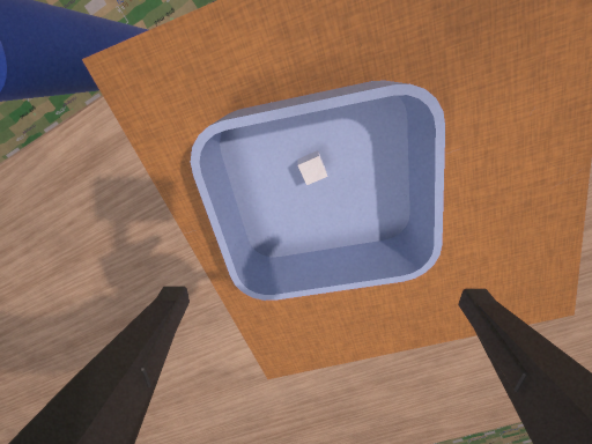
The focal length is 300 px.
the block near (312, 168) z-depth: 27 centimeters
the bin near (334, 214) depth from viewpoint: 32 centimeters
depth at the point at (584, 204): 31 centimeters
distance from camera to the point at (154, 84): 26 centimeters
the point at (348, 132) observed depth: 28 centimeters
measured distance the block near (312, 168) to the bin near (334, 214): 7 centimeters
